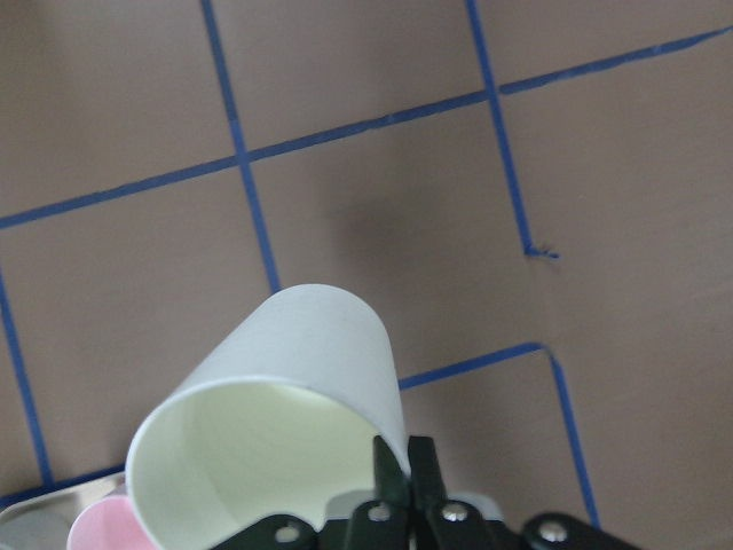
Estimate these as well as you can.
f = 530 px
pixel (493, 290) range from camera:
21.0 in
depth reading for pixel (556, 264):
21.3 in
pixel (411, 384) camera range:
20.3 in
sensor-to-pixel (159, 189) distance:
19.5 in
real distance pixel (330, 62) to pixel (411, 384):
12.9 in
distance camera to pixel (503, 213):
21.2 in
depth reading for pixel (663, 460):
21.2 in
